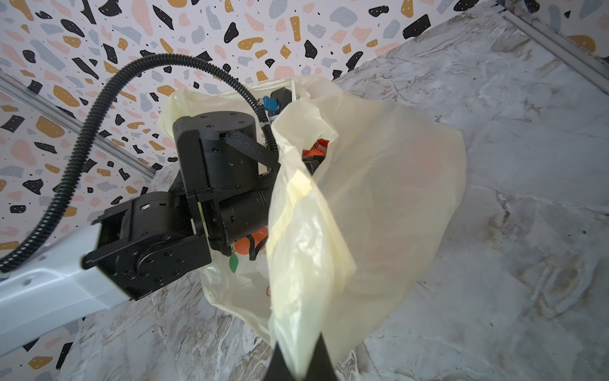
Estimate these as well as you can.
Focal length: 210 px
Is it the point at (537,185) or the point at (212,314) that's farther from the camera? the point at (212,314)
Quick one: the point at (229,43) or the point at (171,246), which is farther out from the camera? the point at (229,43)
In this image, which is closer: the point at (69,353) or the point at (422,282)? the point at (422,282)
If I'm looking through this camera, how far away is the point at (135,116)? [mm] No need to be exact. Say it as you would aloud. seven hundred eleven millimetres
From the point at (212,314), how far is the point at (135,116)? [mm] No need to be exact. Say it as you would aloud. six hundred seventy-one millimetres
